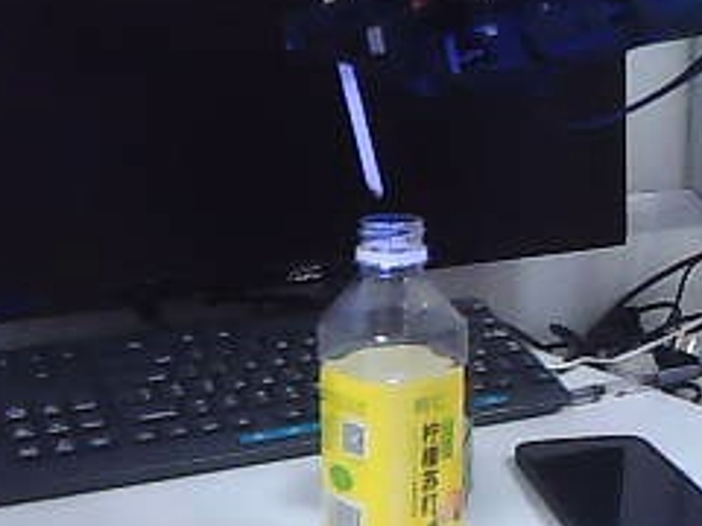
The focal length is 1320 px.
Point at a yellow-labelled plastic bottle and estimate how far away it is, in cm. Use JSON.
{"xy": [390, 334], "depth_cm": 58.2}
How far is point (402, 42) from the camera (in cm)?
49.3
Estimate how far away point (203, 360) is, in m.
0.852
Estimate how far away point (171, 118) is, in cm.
83.7
